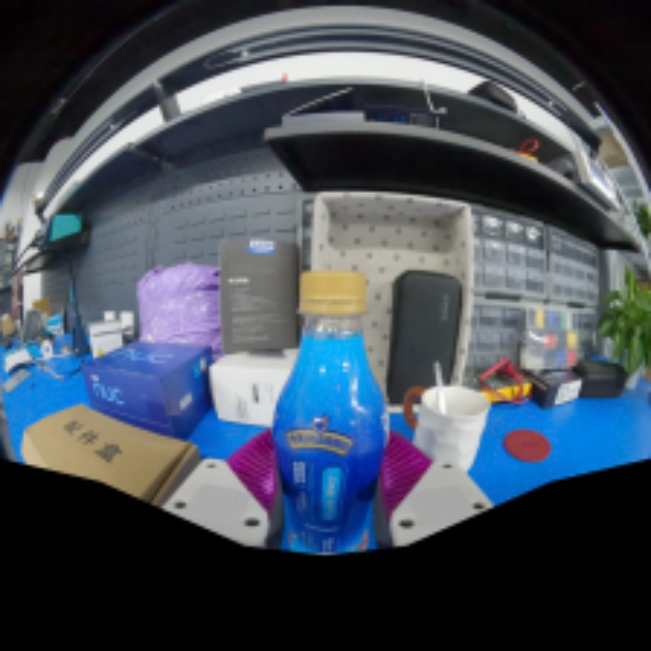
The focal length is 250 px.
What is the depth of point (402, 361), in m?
0.382
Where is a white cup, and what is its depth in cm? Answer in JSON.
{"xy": [451, 425], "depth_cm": 21.4}
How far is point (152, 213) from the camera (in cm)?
66.7
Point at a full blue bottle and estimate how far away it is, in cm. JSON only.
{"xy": [329, 422], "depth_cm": 9.0}
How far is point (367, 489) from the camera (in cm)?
9.8
